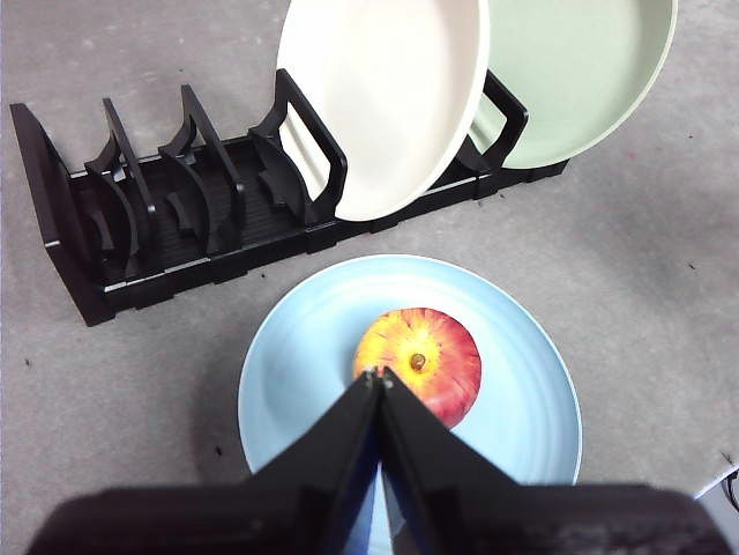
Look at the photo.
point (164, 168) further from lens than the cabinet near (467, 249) Not in the image.
